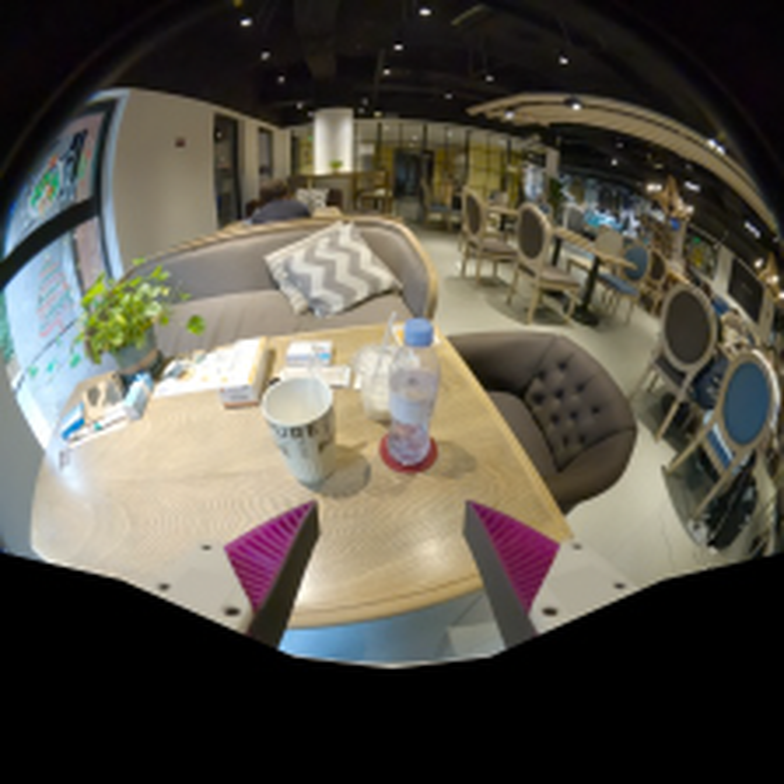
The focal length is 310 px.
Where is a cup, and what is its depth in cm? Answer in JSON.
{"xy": [299, 411], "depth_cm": 40.5}
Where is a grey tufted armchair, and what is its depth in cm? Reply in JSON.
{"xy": [565, 411], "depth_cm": 79.6}
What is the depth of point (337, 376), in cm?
59.7
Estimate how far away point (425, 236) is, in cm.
472.0
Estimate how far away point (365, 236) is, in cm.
136.8
